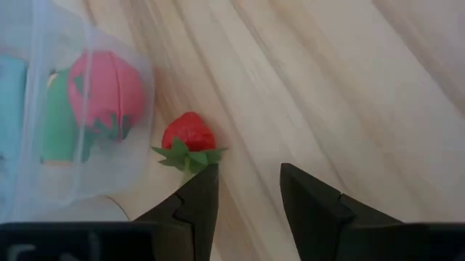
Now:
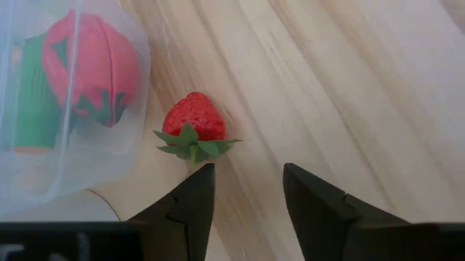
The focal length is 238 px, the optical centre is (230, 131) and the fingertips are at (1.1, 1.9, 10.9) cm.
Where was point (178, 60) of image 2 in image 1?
[177, 84]
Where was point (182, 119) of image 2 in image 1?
[177, 135]
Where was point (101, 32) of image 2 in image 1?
[112, 65]
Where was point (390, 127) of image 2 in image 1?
[354, 139]
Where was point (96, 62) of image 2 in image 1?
[107, 90]
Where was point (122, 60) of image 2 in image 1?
[129, 87]
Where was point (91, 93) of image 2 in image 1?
[104, 115]
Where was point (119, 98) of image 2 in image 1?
[125, 119]
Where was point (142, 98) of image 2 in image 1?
[147, 117]
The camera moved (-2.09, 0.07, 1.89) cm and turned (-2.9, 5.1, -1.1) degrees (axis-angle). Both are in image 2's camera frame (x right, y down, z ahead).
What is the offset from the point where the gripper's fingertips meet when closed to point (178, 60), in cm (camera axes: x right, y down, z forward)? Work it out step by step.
In image 1: (177, 84)
Lens distortion: small
Corrected for the turn = (177, 84) rotated by (2.9, -5.1, 1.1) degrees = (155, 69)
Parallax in x = 155 - 178 = -23 px
Pixels from centre = 155 - 230 = -75 px
Depth = (focal length × move right - pixels from centre × move ahead) / parallax = (238 × (-2.09) - (-75) × 1.89) / (-23) = (-497.42 - (-141.75)) / (-23) = -355.67 / (-23) = 15.5 cm
Right of the camera = (x - centre x) × depth / focal length = (178 - 230) × 15.5 / 238 = -3.4 cm
Down from the camera = (y - centre y) × depth / focal length = (60 - 131) × 15.5 / 238 = -4.6 cm
From the fingertips = (right, down, depth) - fingertips = (-3.4, -4.6, 15.5) - (1.1, 1.9, 10.9) = (-4.5, -6.5, 4.6) cm
Between the fingers? no
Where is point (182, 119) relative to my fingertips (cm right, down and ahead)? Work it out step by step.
In image 1: (177, 135)
Lens distortion: small
Corrected for the turn = (177, 135) rotated by (2.9, -5.1, 1.1) degrees = (154, 122)
Parallax in x = 154 - 182 = -28 px
Pixels from centre = 154 - 230 = -76 px
Depth = (focal length × move right - pixels from centre × move ahead) / parallax = (238 × (-2.09) - (-76) × 1.89) / (-28) = (-497.42 - (-143.64)) / (-28) = -353.78 / (-28) = 12.6 cm
Right of the camera = (x - centre x) × depth / focal length = (182 - 230) × 12.6 / 238 = -2.5 cm
Down from the camera = (y - centre y) × depth / focal length = (119 - 131) × 12.6 / 238 = -0.6 cm
From the fingertips = (right, down, depth) - fingertips = (-2.5, -0.6, 12.6) - (1.1, 1.9, 10.9) = (-3.6, -2.5, 1.7) cm
Between the fingers? no
